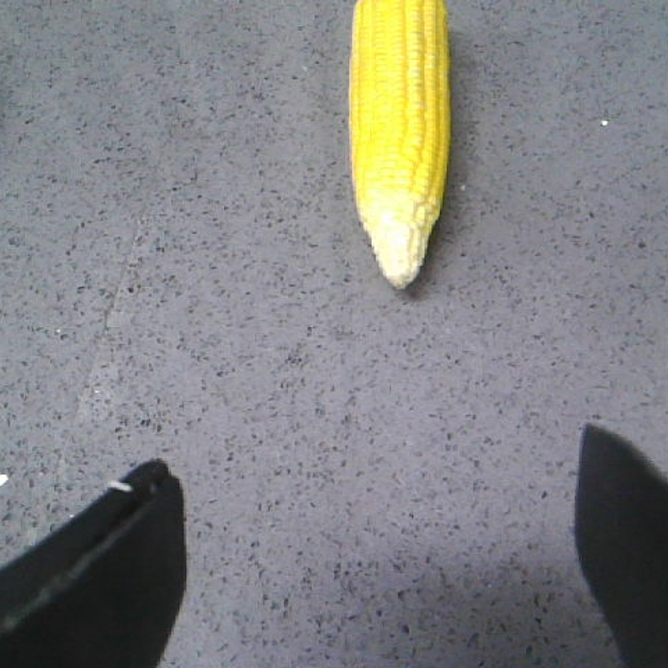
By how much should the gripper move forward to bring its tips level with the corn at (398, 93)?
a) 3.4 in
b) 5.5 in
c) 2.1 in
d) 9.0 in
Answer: d
